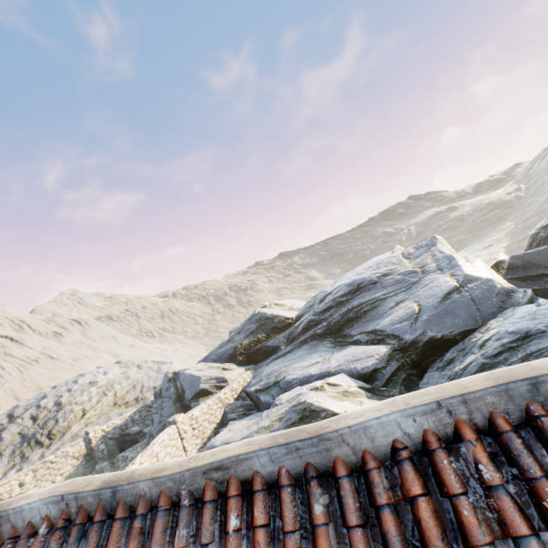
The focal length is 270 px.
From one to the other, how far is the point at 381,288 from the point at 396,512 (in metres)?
16.3

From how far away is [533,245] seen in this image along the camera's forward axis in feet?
54.5

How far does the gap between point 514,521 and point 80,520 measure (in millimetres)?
2798

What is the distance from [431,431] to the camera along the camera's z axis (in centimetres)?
160

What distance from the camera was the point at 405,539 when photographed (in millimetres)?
1396

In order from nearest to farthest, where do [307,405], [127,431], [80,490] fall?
[80,490] < [307,405] < [127,431]

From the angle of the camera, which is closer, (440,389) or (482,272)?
(440,389)

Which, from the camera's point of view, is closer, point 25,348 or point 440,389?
point 440,389

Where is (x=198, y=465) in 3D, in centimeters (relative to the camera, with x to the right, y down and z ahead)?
(-54, 137, 197)

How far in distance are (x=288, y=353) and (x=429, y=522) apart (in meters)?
17.9

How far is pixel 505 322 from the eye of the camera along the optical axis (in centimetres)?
1032

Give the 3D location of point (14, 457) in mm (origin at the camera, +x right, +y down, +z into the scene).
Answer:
(-18243, 12893, 19234)

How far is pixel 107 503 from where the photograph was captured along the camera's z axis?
82.7 inches

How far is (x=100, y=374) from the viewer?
91.6 feet

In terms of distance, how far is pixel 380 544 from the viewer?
143 cm

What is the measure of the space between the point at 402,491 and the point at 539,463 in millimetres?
682

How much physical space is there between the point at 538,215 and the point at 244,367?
8715 centimetres

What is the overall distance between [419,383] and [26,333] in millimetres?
84815

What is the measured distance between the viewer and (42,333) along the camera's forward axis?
67188 millimetres

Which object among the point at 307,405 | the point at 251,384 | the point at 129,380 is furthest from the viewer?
the point at 129,380

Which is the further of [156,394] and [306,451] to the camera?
[156,394]

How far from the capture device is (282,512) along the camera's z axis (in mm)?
1642

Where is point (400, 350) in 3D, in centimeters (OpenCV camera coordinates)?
(551, 335, 1196)
